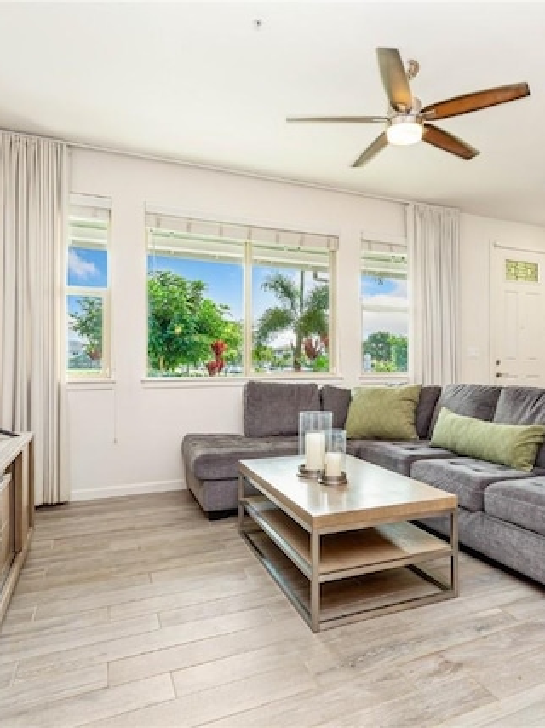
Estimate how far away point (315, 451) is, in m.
2.582
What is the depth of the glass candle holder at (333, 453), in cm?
243.8
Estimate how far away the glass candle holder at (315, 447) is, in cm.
258.8
